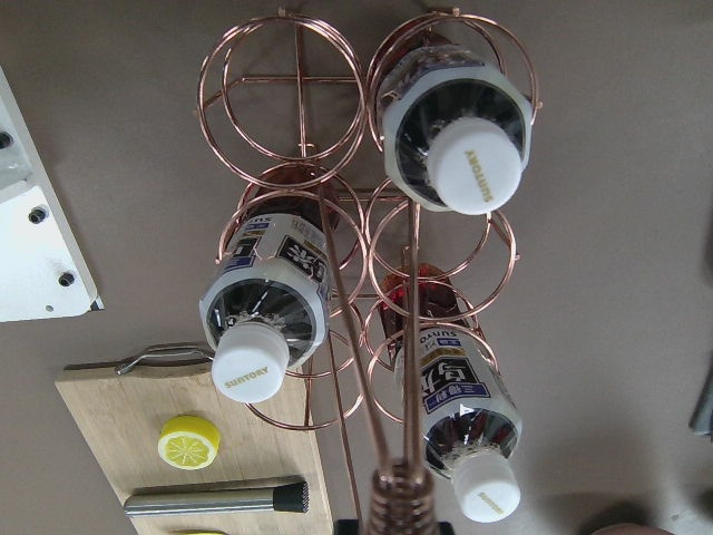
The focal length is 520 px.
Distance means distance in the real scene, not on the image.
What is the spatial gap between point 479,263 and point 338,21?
221 mm

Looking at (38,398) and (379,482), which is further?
(38,398)

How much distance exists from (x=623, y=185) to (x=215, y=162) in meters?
0.314

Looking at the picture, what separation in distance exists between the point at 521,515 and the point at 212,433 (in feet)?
1.282

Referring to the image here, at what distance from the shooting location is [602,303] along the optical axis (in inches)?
18.26

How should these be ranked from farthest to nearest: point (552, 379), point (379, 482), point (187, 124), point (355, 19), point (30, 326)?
1. point (552, 379)
2. point (30, 326)
3. point (187, 124)
4. point (355, 19)
5. point (379, 482)

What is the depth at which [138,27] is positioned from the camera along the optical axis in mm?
339

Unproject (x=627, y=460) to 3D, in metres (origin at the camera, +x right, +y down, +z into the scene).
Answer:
(0.303, 0.213, 0.579)

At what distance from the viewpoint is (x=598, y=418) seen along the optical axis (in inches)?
21.34

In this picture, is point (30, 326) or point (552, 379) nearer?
point (30, 326)

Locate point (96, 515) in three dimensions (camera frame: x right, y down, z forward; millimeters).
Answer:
(-314, 295, 621)

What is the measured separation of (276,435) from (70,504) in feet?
0.943

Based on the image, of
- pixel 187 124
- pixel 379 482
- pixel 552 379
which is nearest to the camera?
pixel 379 482

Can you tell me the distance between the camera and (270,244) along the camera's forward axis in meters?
0.295

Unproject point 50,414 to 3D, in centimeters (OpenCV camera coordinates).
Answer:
(-31.2, 14.6, 52.7)

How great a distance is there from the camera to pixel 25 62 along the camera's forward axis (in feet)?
1.146

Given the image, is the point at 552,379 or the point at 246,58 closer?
the point at 246,58

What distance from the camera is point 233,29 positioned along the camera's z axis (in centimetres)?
33.6

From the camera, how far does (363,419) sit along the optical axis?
1.772 ft

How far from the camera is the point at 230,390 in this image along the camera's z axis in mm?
241

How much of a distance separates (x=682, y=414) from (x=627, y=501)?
0.150 m

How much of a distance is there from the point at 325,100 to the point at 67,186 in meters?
0.210

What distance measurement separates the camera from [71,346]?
481 mm
